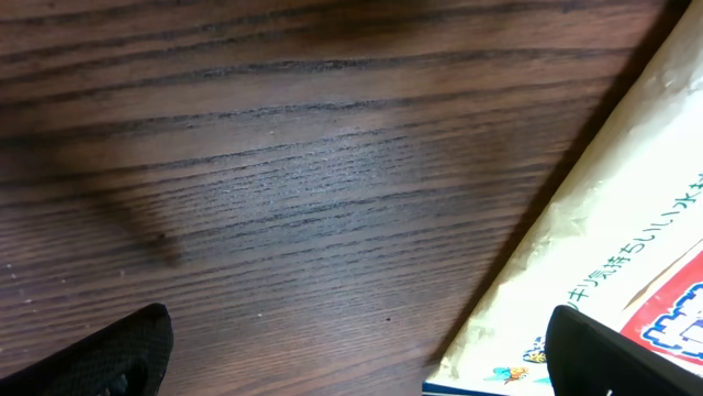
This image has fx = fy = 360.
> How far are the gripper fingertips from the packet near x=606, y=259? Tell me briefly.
Close to 8.8 centimeters.
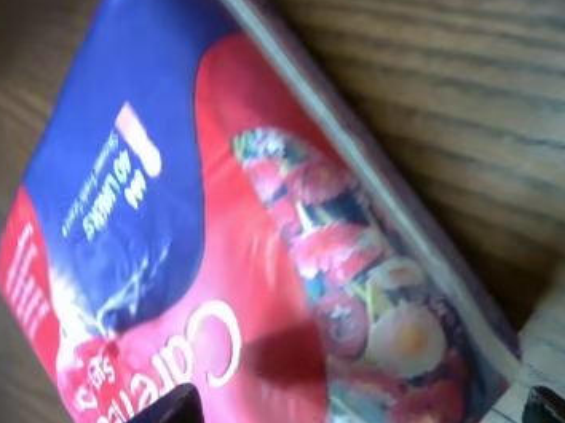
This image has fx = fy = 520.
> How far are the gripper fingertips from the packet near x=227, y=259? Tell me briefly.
Close to 3.8 centimeters.
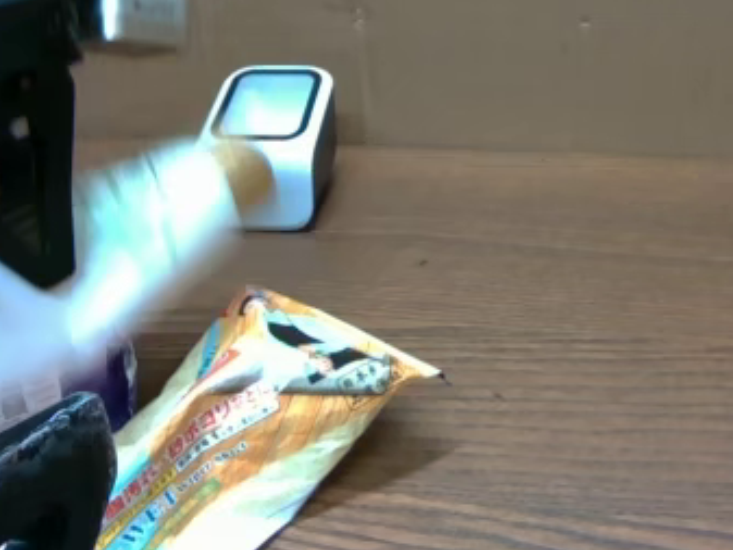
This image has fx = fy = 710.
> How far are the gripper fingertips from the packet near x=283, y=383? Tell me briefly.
Close to 21.9 centimeters.
